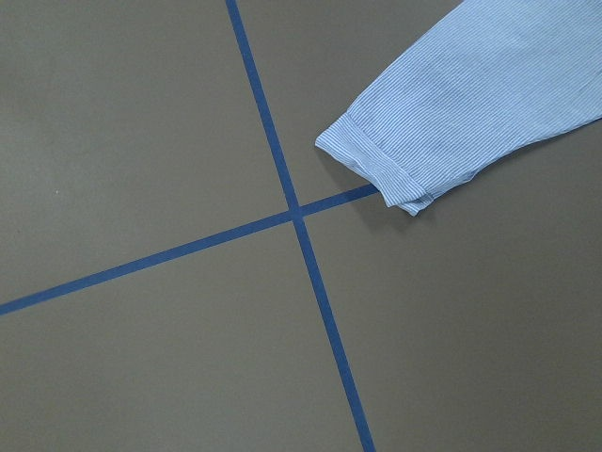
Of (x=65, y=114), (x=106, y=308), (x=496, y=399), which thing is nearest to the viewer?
(x=496, y=399)

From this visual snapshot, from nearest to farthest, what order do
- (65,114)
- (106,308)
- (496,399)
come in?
1. (496,399)
2. (106,308)
3. (65,114)

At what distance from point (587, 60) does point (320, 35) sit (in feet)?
0.807

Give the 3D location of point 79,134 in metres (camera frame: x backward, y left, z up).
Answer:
(-0.435, 0.221, 0.094)

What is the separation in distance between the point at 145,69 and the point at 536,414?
0.479 meters

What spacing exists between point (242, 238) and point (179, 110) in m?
0.142

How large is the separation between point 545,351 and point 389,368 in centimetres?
13.2

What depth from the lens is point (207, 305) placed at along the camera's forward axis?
403mm

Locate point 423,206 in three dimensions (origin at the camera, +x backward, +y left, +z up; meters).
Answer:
(-0.385, -0.108, 0.019)

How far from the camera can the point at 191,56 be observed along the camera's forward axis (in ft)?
1.419

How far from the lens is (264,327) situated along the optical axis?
0.396 metres

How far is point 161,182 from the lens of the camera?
421 mm

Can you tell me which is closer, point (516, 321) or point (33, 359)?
point (516, 321)

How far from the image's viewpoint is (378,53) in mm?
416

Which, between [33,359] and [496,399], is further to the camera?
[33,359]

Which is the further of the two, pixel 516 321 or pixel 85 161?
pixel 85 161

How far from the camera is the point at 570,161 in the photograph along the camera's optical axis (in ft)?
1.272

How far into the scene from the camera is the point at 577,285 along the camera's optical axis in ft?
1.233

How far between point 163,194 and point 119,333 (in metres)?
0.136

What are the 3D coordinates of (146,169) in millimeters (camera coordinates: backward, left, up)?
(-424, 150, 57)

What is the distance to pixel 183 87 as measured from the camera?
1.410 ft

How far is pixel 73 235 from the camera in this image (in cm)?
42.3

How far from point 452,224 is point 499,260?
50mm
